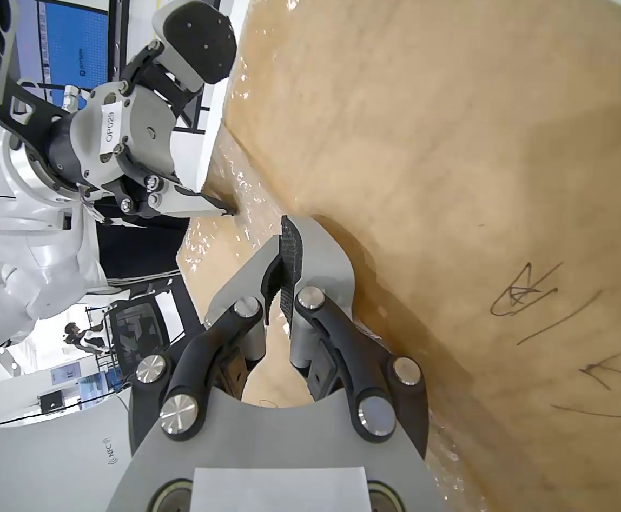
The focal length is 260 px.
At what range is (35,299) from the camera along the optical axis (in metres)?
0.353

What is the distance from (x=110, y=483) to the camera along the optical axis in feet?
1.037

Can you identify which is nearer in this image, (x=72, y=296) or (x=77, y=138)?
(x=77, y=138)

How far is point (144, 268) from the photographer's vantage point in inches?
27.18

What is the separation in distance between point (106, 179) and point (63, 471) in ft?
1.399

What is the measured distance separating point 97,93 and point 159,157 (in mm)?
58

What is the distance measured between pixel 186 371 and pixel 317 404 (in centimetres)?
3.5

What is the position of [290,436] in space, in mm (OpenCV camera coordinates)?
(-5, 40, 58)

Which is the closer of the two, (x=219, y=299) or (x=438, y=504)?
(x=438, y=504)

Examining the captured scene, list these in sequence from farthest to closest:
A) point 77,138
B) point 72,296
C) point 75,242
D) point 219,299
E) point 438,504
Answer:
point 72,296 → point 75,242 → point 77,138 → point 219,299 → point 438,504

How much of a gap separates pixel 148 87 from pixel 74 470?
48.3 centimetres

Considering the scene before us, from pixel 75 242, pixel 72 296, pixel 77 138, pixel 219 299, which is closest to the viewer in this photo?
pixel 219 299

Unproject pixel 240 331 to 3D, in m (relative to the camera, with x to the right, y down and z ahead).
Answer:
(-0.022, 0.023, 0.079)

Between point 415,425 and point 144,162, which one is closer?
point 415,425

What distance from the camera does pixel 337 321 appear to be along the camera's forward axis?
0.270 feet

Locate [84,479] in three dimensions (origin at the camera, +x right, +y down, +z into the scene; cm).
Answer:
(-30.0, 30.0, 31.1)

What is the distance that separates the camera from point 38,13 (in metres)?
1.741

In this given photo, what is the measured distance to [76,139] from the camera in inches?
5.64

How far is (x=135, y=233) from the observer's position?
660mm

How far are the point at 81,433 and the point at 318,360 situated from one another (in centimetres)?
49.4

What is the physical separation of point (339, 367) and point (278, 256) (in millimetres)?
54

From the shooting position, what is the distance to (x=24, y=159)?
6.00 inches

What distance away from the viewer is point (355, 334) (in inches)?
3.13
